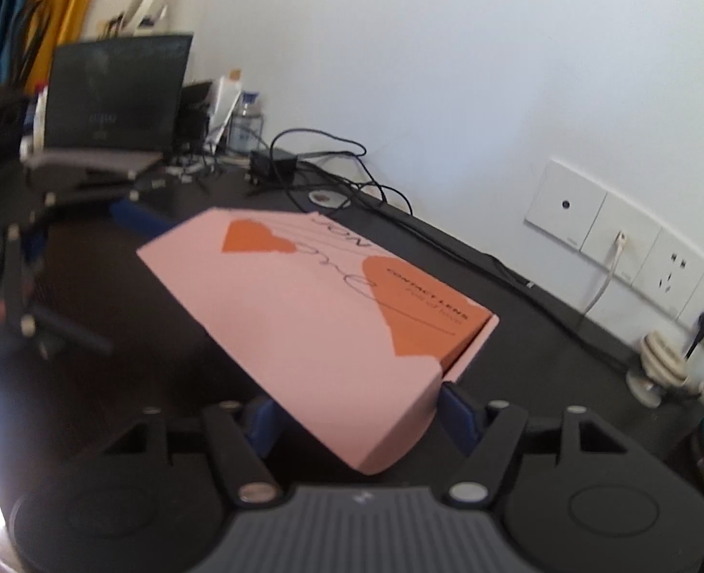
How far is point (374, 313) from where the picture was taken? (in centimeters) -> 14.5 cm.
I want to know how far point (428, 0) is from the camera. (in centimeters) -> 40.3 cm.
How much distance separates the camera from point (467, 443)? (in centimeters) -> 9.3 cm.
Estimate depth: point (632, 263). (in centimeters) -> 34.8 cm.
